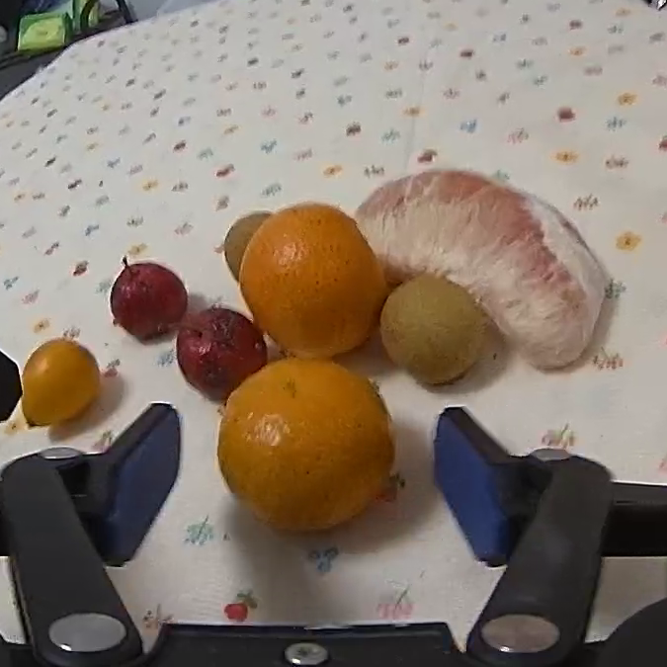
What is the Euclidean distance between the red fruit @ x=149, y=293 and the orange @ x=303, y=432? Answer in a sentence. My estimate is 99 millimetres.
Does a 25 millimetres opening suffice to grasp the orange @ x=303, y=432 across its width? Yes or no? no
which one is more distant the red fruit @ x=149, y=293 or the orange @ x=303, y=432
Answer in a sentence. I'd go with the red fruit.
